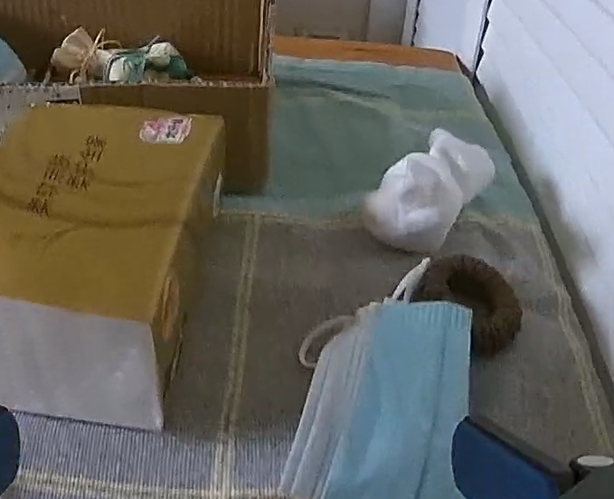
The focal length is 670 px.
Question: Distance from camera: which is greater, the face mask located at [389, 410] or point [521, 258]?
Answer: Point [521, 258].

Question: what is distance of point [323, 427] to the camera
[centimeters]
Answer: 20.3 centimeters.

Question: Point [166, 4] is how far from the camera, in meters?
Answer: 0.409 meters.

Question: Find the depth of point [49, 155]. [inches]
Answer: 10.2 inches.

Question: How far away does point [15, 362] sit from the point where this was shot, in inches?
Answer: 8.4 inches.

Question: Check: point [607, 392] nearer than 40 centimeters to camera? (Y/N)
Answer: Y.

